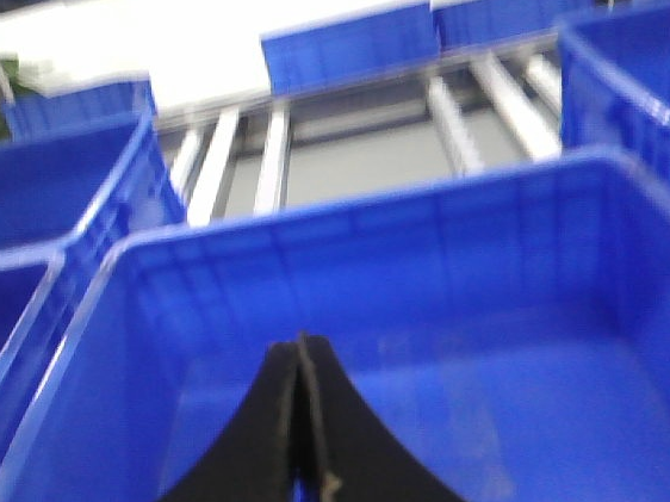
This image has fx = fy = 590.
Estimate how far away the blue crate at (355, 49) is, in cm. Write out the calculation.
Actual span ≈ 41.1 cm
Edge pixels: (268, 69), (433, 32)
Apparent span = √((433 − 268)² + (69 − 32)²) = 169 px
Distance = focal length × actual span / apparent span = 590 × 41.1 / 169 = 143.5 cm
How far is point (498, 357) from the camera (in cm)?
51.4
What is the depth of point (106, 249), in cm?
60.2
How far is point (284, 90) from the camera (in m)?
1.49
